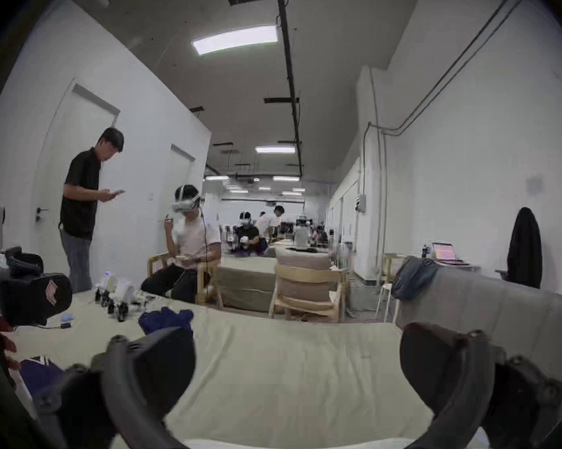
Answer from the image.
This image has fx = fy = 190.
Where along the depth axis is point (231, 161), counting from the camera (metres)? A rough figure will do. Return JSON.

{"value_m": 9.1}

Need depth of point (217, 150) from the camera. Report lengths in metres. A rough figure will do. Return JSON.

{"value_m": 9.0}

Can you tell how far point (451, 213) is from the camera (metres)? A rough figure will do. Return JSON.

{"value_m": 1.7}

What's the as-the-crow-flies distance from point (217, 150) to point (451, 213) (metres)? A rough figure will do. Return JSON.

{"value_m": 9.7}

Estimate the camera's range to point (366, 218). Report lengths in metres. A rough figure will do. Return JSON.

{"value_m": 3.7}

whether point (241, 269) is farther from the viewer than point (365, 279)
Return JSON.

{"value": false}

